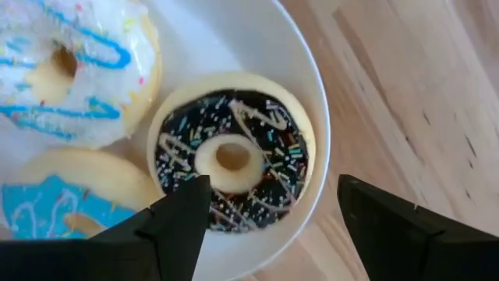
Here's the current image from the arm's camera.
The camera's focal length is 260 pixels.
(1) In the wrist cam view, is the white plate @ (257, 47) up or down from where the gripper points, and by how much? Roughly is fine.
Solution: 55 mm up.
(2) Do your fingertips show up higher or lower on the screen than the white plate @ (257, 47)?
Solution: Lower.
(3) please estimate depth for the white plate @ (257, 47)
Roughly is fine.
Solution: 114 mm.
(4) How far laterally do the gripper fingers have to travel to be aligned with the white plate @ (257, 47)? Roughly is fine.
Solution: 9 mm left.
